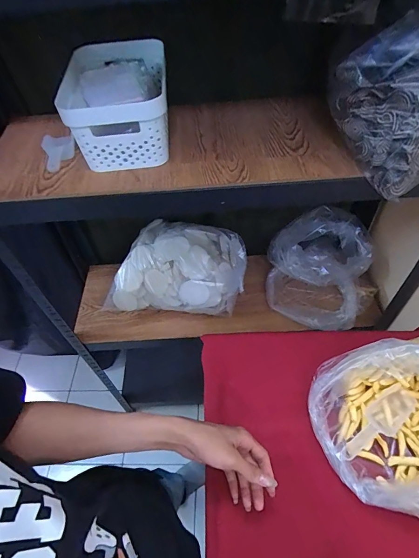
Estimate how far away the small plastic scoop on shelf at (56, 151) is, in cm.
63.1
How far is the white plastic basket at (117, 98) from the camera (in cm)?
62.6
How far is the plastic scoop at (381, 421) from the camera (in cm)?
56.0
